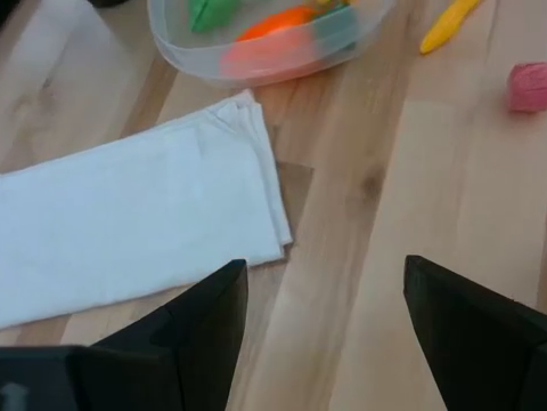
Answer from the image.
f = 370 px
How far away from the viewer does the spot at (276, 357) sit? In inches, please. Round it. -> 8 inches
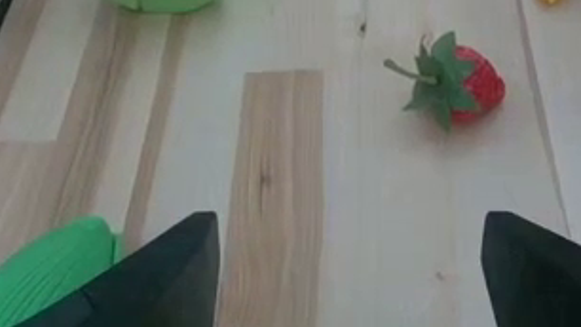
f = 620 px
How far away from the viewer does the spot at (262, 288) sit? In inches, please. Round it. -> 9 inches
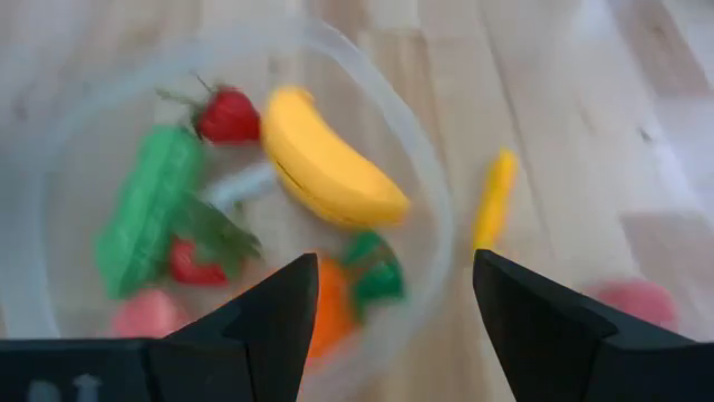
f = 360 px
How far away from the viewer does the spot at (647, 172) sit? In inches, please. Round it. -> 8 inches
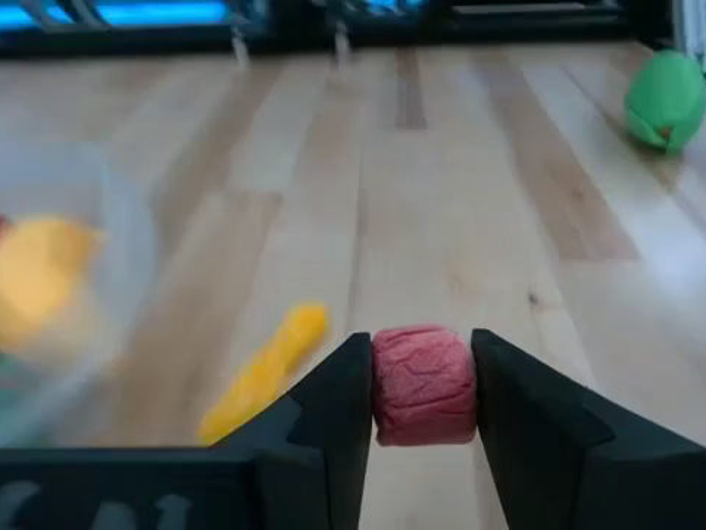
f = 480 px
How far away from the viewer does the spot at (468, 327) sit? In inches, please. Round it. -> 7 inches
